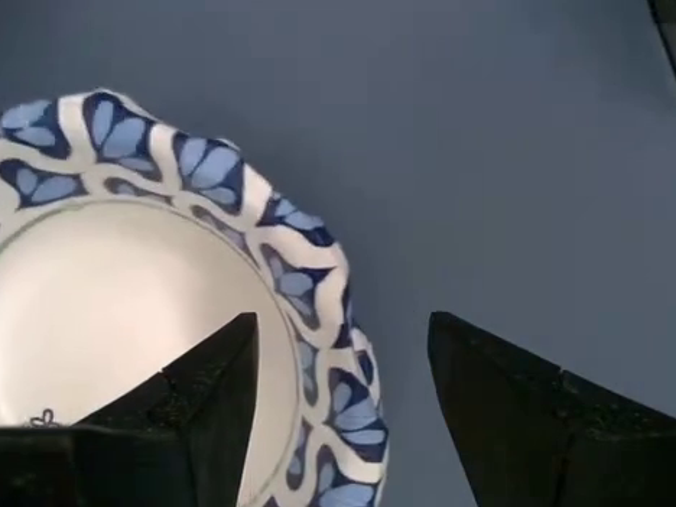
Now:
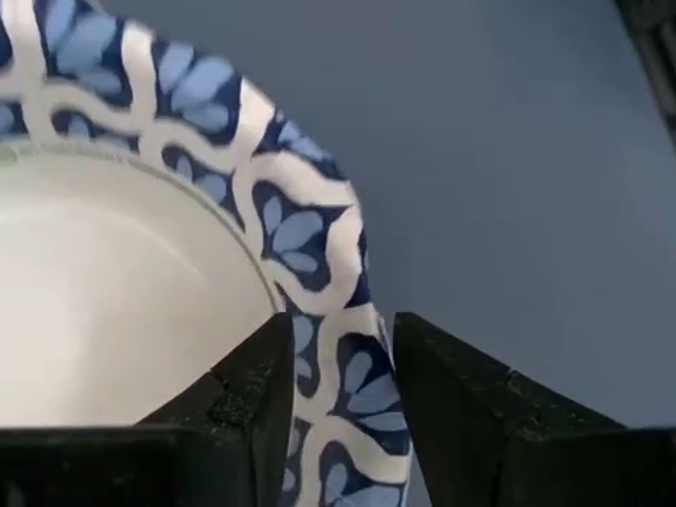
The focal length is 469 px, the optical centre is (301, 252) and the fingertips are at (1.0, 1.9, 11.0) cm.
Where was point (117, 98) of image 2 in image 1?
[151, 175]
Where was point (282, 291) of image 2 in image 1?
[291, 319]
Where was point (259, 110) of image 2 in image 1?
[259, 189]
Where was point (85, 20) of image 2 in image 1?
[121, 123]
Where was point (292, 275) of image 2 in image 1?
[296, 312]
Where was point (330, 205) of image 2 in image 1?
[318, 268]
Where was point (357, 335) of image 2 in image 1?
[340, 370]
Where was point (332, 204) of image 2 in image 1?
[320, 267]
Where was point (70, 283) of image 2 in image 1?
[134, 298]
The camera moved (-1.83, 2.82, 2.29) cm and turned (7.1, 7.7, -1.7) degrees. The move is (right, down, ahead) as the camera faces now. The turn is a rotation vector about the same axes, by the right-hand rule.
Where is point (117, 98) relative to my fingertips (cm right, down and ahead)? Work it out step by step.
Same point in image 1: (151, 175)
Lens distortion: small
Without the rotation = (151, 175) rotated by (-7.1, -7.7, 1.7) degrees = (82, 226)
Shift in y = 226 - 98 = 128 px
Pixels from centre = 226 - 252 = -26 px
Depth = (focal length · move down - pixels from centre · move ahead) / shift = (469 · 2.82 - (-26) · 2.29) / 128 = (1322.58 - (-59.54)) / 128 = 1382.12 / 128 = 10.8 cm
Right of the camera = (x - centre x) · depth / focal length = (117 - 301) · 10.8 / 469 = -4.2 cm
Down from the camera = (y - centre y) · depth / focal length = (98 - 252) · 10.8 / 469 = -3.5 cm
Offset = (right, down, depth) - fingertips = (-4.2, -3.5, 10.8) - (1.0, 1.9, 11.0) = (-5.2, -5.4, -0.2) cm
If I closed now, would that point be between the fingertips? no
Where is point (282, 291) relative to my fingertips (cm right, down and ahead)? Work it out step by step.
Same point in image 1: (291, 319)
Lens distortion: small
Without the rotation = (291, 319) rotated by (-7.1, -7.7, 1.7) degrees = (223, 380)
Shift in y = 380 - 291 = 89 px
Pixels from centre = 380 - 252 = 128 px
Depth = (focal length · move down - pixels from centre · move ahead) / shift = (469 · 2.82 - 128 · 2.29) / 89 = (1322.58 - 293.12) / 89 = 1029.46 / 89 = 11.6 cm
Right of the camera = (x - centre x) · depth / focal length = (282 - 301) · 11.6 / 469 = -0.5 cm
Down from the camera = (y - centre y) · depth / focal length = (291 - 252) · 11.6 / 469 = 1.0 cm
Offset = (right, down, depth) - fingertips = (-0.5, 1.0, 11.6) - (1.0, 1.9, 11.0) = (-1.5, -0.9, 0.6) cm
If I closed now, would that point be between the fingertips? maybe
